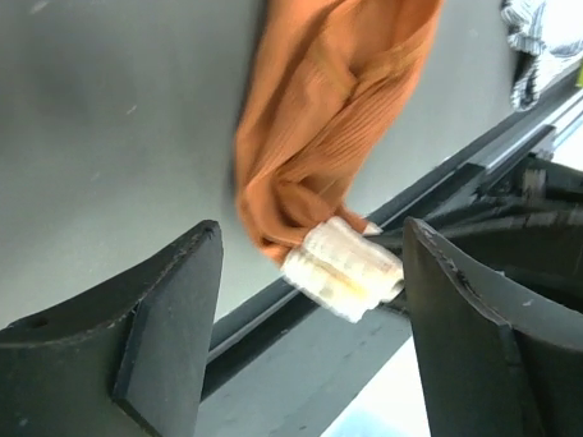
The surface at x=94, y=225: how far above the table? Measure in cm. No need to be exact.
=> Its height is 0 cm.
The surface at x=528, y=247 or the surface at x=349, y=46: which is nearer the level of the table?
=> The surface at x=349, y=46 is lower.
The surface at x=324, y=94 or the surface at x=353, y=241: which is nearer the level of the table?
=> The surface at x=324, y=94 is lower.
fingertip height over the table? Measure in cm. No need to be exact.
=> I'd estimate 6 cm.
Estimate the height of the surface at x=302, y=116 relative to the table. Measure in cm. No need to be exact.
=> Its height is 2 cm.
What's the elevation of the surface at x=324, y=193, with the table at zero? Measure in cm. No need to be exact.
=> It's 3 cm up.
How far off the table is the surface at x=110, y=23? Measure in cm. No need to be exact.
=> It's 0 cm up.
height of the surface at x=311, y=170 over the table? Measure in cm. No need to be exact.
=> Its height is 2 cm.
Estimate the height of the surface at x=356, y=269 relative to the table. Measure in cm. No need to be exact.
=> It's 5 cm up.
